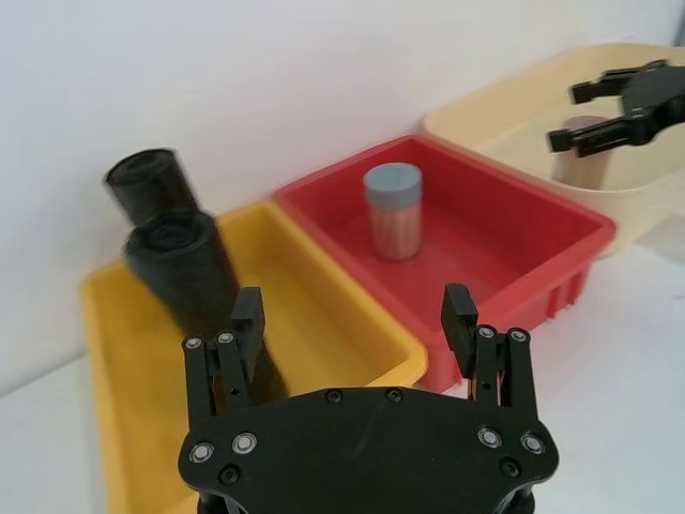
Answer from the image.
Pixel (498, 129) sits 0.569 meters from the camera.
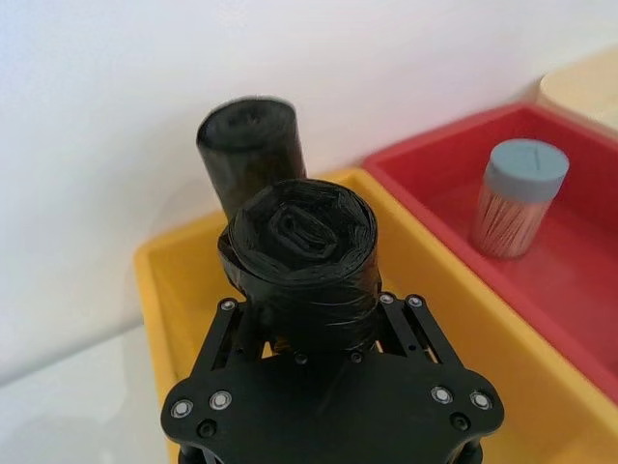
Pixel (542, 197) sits 0.265 meters from the camera.
